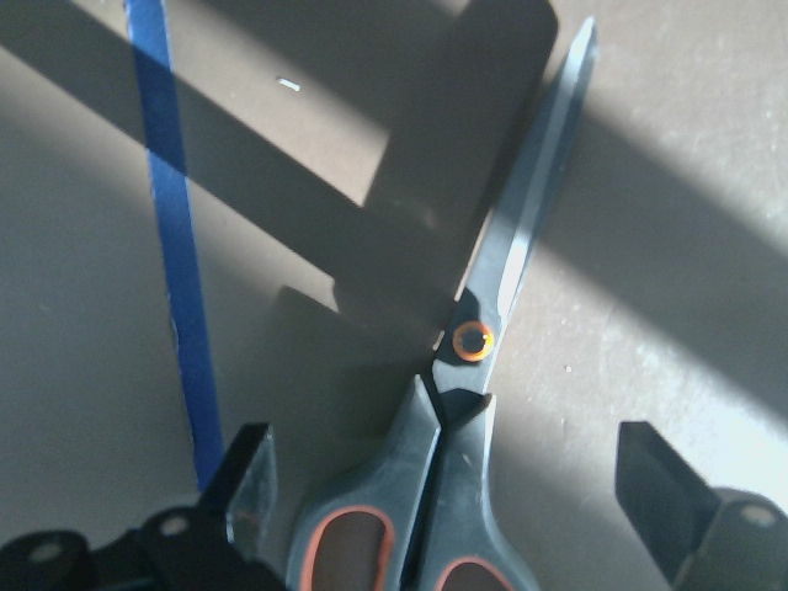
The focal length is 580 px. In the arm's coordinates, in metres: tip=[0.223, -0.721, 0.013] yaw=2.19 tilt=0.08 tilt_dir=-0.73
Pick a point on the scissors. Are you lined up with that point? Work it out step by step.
Scissors: pixel (422, 486)
Going straight down, the gripper lands at: (445, 434)
Gap right in the picture: about -0.006 m
Gap up in the picture: about -0.010 m
Picture right, in the arm's axes = (cos(yaw), sin(yaw)) = (cos(2.19), sin(2.19)) = (-0.580, 0.814)
Picture up, in the arm's axes = (-sin(yaw), cos(yaw)) = (-0.814, -0.580)
Move = gap right * picture right + gap up * picture up = -0.006 * (-0.580, 0.814) + (-0.010) * (-0.814, -0.580) = (0.012, 0.001) m
Goal = tip + move = (0.223, -0.721) + (0.012, 0.001) = (0.235, -0.720) m
Length of the move = sqrt(0.012^2 + 0.001^2) = 0.012 m
Lined up (within 0.02 m)? 0.012 < 0.02, so yes
